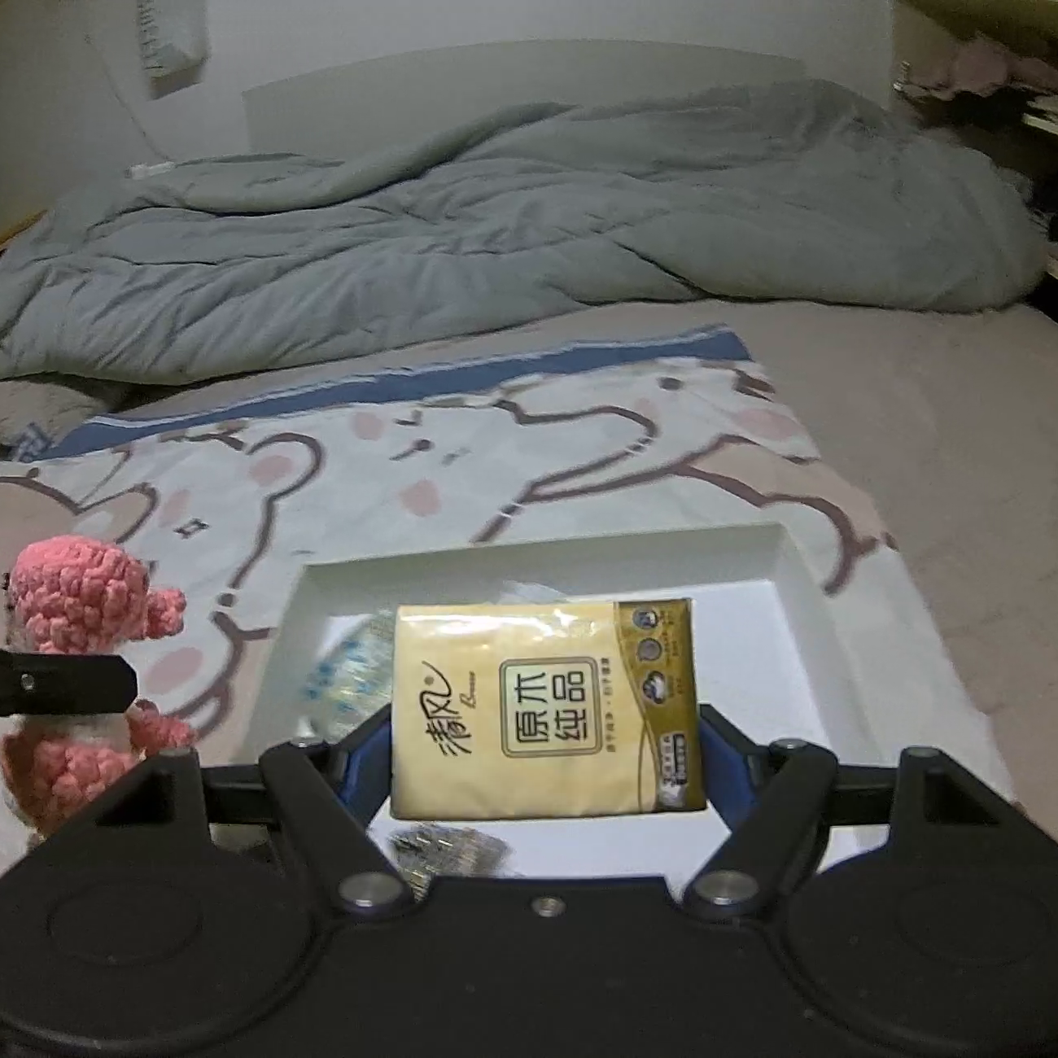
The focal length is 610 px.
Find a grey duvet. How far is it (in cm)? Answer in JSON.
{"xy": [225, 266], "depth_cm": 71.0}
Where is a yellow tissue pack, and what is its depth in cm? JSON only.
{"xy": [538, 710], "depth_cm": 11.9}
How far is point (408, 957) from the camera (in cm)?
4.6
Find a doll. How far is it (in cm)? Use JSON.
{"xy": [76, 592], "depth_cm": 14.5}
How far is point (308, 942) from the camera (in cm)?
4.6
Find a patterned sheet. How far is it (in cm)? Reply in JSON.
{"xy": [646, 435], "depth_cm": 51.8}
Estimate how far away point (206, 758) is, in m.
0.324
